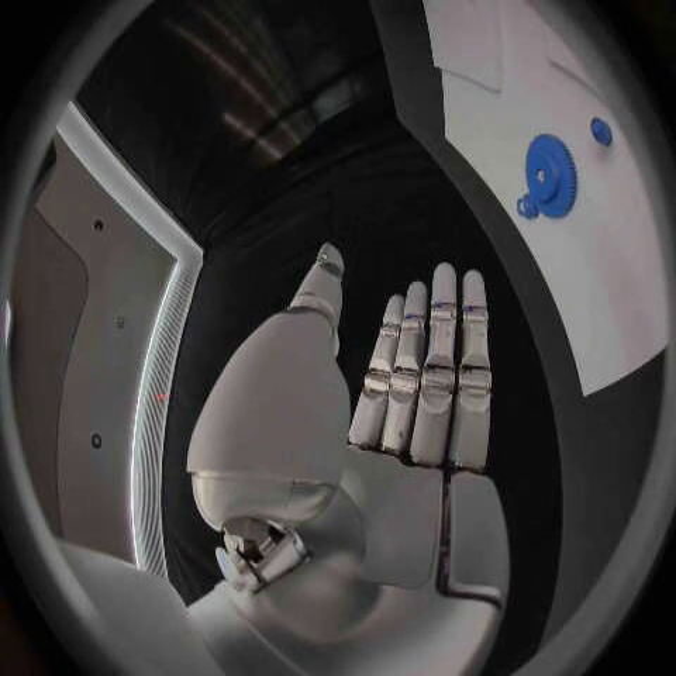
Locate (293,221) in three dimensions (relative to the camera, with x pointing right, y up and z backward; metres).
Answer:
(-0.291, 0.573, -1.063)

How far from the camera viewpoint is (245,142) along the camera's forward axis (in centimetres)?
86.0

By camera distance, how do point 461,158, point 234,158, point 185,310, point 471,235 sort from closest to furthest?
1. point 461,158
2. point 471,235
3. point 234,158
4. point 185,310

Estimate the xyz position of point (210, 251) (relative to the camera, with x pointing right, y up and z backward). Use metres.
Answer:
(-1.174, 0.633, -1.416)

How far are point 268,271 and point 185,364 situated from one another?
0.924 metres

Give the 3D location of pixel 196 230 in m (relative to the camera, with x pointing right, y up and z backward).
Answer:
(-1.247, 0.752, -1.268)

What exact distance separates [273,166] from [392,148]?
765mm

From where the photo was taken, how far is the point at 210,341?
1.106 m

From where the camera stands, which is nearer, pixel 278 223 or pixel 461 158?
pixel 461 158

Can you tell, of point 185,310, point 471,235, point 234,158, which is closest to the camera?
point 471,235

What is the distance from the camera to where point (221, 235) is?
1.372m

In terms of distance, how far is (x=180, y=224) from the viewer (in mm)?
1172

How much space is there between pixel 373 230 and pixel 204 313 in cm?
125.8

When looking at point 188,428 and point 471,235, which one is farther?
point 188,428

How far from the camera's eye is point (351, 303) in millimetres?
788

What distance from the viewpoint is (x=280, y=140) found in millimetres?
898

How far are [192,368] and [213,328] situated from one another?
310mm

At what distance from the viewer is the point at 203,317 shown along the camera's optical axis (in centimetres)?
121.0

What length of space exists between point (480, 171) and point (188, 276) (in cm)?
190.8

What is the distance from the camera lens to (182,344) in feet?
4.146

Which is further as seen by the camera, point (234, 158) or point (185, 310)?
point (185, 310)

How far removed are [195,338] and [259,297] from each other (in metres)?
0.696

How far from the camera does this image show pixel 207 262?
139.1cm
